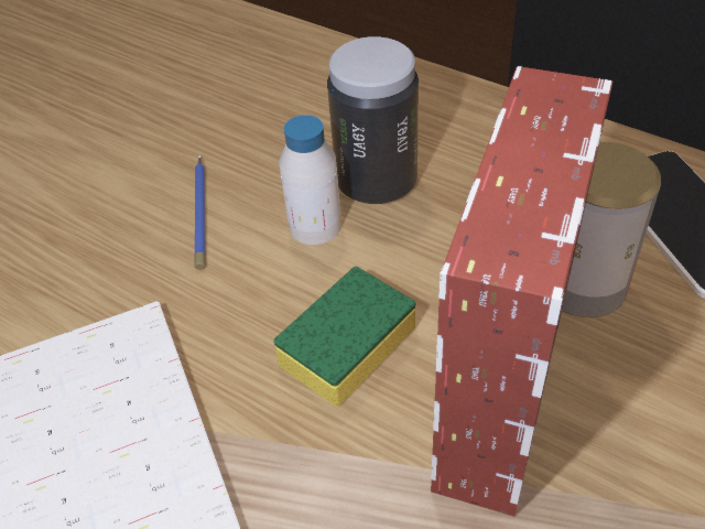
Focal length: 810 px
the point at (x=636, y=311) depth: 615 millimetres
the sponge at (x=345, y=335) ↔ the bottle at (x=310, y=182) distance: 129 millimetres
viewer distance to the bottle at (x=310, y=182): 628 millimetres
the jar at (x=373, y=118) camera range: 632 millimetres
